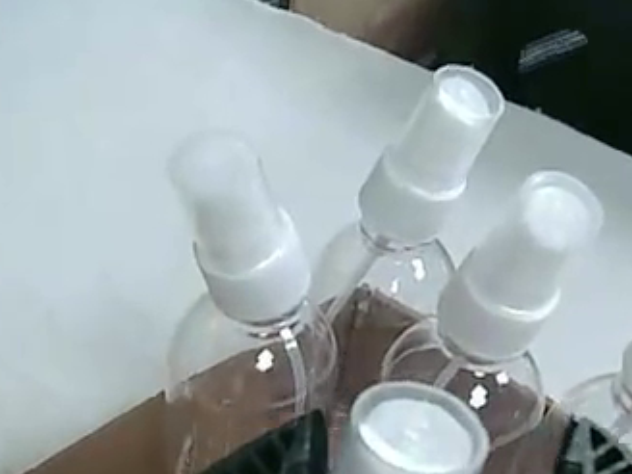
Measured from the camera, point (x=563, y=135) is 48.4 cm away.
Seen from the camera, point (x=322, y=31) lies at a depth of 55.5 cm.
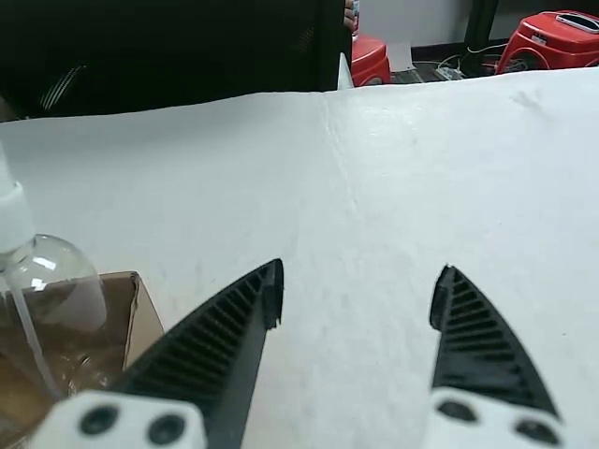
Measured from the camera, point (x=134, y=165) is 37.3 cm away.
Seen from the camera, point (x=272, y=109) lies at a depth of 44.7 cm.
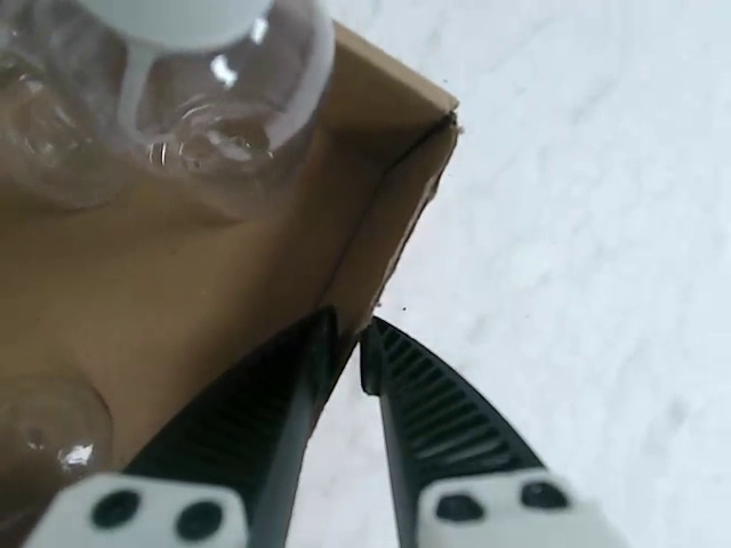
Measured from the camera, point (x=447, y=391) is 10.7 cm away.
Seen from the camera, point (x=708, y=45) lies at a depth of 21.1 cm.
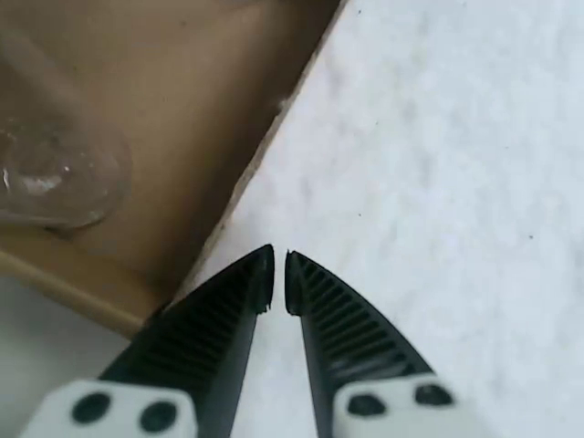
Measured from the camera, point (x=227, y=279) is 12.2 cm away.
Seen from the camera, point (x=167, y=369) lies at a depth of 8.7 cm.
